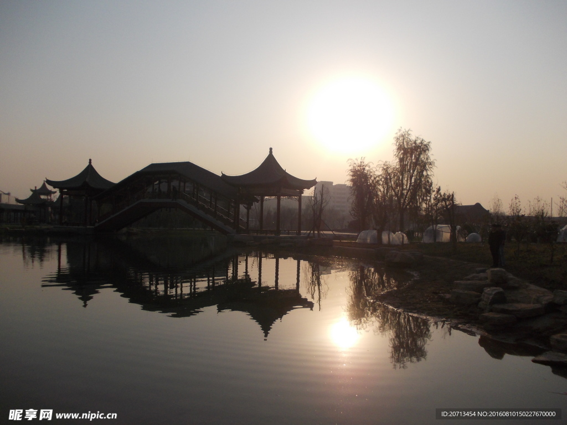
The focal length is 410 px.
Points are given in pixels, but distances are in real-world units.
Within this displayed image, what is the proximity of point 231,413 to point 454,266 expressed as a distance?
12.1 metres

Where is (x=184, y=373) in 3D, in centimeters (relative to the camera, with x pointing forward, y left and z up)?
(503, 122, -198)

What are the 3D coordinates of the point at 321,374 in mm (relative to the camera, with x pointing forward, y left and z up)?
(5148, -478, -2039)

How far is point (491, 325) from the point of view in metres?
7.36

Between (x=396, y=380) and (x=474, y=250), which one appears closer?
(x=396, y=380)

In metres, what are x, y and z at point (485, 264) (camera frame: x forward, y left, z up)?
(13.47, -6.65, -1.72)

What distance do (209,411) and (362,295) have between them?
7.39m

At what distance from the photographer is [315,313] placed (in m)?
8.78

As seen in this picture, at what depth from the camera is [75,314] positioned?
26.0ft

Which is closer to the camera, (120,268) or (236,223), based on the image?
(120,268)

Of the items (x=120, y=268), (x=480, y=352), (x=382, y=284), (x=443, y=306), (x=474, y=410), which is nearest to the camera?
(x=474, y=410)

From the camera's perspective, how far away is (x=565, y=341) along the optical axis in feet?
19.6

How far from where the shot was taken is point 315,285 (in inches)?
499

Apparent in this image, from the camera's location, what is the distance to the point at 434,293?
10.2 meters

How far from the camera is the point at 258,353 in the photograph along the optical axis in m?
5.91

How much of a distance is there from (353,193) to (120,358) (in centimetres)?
2847

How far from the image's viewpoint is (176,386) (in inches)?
182

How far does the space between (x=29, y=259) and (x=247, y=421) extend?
17.4 m

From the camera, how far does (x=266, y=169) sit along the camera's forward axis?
1232 inches

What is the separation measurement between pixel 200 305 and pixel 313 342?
348 centimetres

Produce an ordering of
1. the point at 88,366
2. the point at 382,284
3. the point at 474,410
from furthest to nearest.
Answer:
the point at 382,284, the point at 88,366, the point at 474,410

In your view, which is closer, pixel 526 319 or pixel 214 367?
pixel 214 367

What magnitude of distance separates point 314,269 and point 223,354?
37.2 feet
